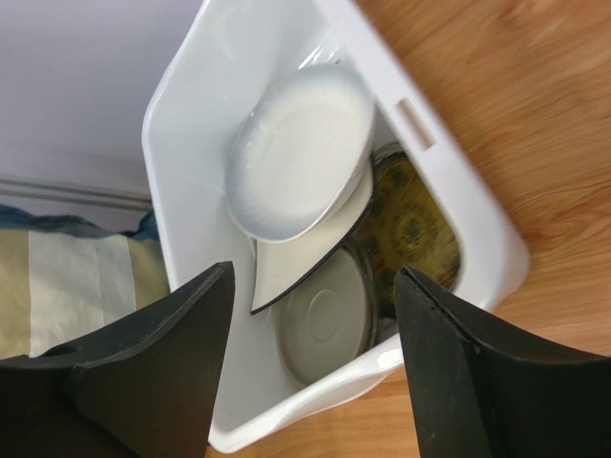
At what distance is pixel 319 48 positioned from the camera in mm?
488

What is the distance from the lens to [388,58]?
0.815 feet

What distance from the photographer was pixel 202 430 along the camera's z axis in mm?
112

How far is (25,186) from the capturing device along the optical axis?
2.481 ft

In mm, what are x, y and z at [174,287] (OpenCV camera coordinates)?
(-140, 62, 441)

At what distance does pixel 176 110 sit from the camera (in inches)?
20.78

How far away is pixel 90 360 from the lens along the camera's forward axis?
6.6 cm

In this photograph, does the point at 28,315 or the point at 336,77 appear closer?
the point at 336,77

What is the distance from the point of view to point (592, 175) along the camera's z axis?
0.947ft

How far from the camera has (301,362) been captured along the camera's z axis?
16.61 inches

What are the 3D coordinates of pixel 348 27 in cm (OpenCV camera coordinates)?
(2.9, -13.5, 27.4)

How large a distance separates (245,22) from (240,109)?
121mm

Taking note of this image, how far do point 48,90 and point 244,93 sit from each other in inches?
11.20

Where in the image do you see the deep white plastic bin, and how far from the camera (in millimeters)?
(480, 205), 200 millimeters

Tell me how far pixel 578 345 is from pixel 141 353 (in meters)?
0.31

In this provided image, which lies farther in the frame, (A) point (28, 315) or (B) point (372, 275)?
(A) point (28, 315)

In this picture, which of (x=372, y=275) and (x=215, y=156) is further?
(x=215, y=156)

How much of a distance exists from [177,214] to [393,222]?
0.835ft
